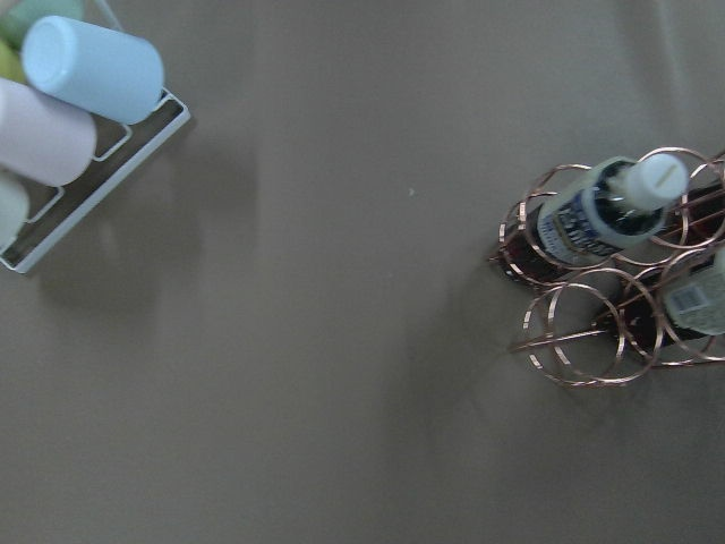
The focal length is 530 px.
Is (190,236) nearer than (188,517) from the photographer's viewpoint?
No

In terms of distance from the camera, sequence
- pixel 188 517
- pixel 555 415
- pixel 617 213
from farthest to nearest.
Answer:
pixel 555 415 → pixel 188 517 → pixel 617 213

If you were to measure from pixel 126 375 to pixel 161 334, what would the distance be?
0.149 ft

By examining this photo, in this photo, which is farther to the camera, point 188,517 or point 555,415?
point 555,415

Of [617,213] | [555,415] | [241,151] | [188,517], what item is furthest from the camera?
[241,151]

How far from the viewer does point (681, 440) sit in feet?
1.54

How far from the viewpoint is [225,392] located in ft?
1.52

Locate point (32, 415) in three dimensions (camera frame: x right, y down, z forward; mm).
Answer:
(-285, 121, 452)

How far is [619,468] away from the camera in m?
0.46

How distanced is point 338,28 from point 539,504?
19.36 inches

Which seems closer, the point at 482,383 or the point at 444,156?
the point at 482,383

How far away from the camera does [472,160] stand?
517mm

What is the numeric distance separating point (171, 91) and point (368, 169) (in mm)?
210

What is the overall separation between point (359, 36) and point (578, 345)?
0.37m

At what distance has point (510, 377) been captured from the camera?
1.558ft

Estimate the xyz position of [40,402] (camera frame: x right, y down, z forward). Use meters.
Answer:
(-0.279, 0.111, 0.454)

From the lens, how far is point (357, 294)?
485 millimetres

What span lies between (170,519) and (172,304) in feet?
0.60

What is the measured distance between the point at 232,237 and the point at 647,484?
1.414 feet

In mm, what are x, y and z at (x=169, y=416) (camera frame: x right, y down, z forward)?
(-168, 123, 457)

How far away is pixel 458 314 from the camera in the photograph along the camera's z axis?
48.6cm

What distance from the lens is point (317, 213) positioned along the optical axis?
500 millimetres

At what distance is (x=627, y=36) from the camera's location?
0.55 m
